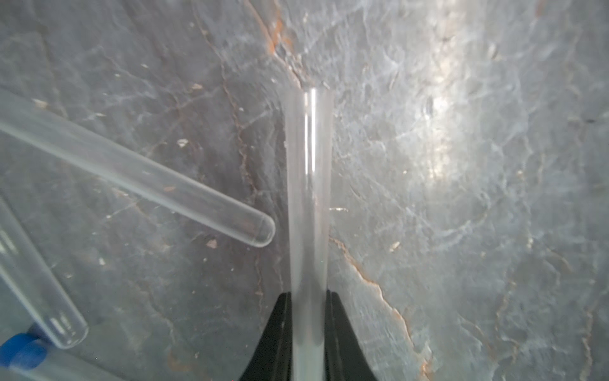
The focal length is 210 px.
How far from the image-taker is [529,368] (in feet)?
0.342

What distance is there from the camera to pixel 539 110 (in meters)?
0.074

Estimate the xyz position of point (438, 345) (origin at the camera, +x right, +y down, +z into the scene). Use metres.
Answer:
(0.066, 0.075, 0.107)

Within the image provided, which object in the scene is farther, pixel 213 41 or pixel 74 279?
pixel 74 279

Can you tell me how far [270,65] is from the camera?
0.080m

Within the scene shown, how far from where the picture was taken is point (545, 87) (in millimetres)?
72

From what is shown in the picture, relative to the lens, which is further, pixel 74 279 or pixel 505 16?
pixel 74 279

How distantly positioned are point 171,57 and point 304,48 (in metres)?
0.053

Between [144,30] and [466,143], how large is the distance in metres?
0.129

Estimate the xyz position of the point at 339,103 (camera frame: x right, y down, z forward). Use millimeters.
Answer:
(12, -29, 81)

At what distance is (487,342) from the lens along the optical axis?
10.3 cm

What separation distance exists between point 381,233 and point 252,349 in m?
0.098

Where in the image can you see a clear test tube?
[308, 197]

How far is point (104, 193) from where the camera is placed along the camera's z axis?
0.104m

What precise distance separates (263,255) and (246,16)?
3.67 inches

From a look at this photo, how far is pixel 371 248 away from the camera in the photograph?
0.096 metres

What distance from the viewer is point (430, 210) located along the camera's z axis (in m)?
0.088
